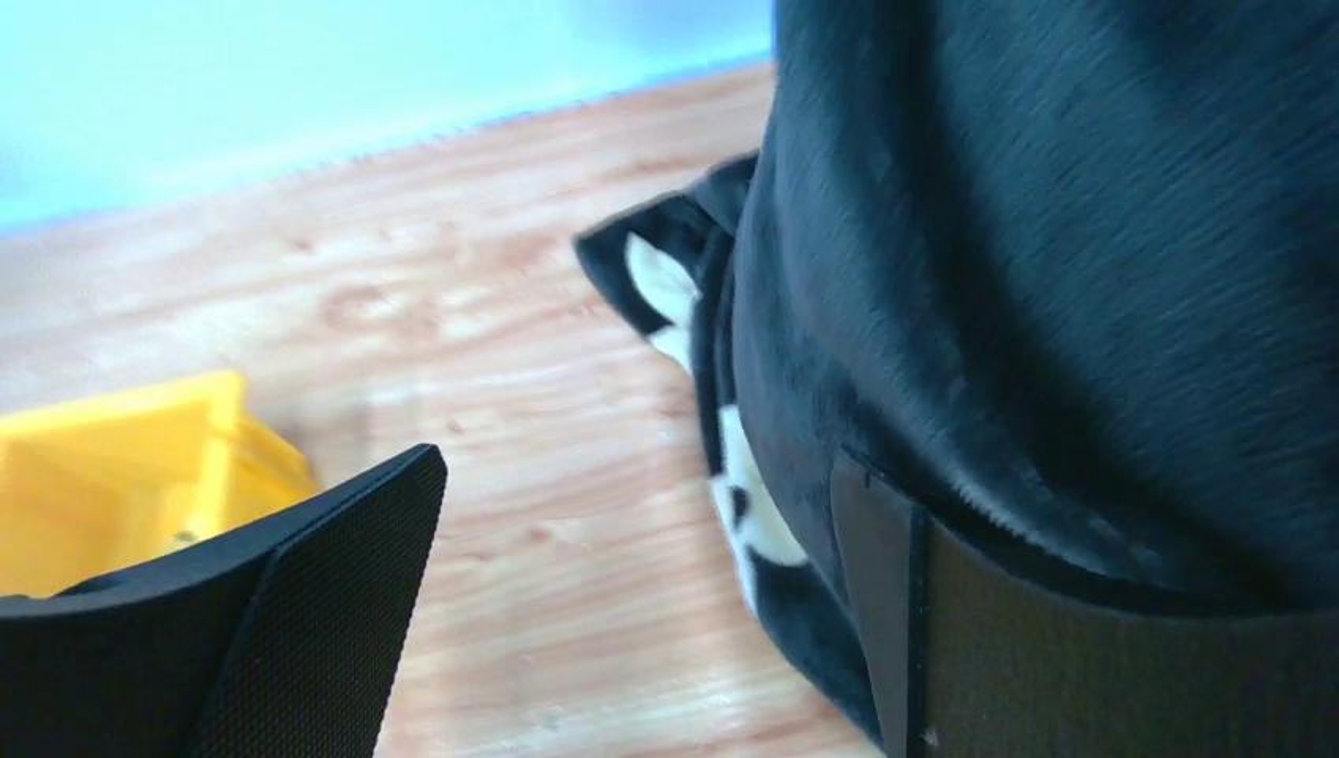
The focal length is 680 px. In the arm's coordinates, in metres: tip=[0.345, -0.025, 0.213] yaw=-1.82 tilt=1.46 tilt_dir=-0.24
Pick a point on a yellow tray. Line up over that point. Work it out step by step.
Yellow tray: pixel (141, 469)
Going straight down, the gripper lands at: (693, 656)
Gap right in the image: about -0.283 m
Gap up in the image: about 0.088 m
Image right, in the arm's axes = (cos(yaw), sin(yaw)) = (cos(-1.82), sin(-1.82)) = (-0.247, -0.969)
Image up, in the arm's axes = (-sin(yaw), cos(yaw)) = (0.969, -0.247)
Move = gap right * image right + gap up * image up = -0.283 * (-0.247, -0.969) + 0.088 * (0.969, -0.247) = (0.155, 0.252) m
Target = tip + move = (0.345, -0.025) + (0.155, 0.252) = (0.500, 0.227) m
Distance to move = sqrt(0.155^2 + 0.252^2) = 0.296 m
Already lined up (within 0.02 m)? 0.296 >= 0.02, so no
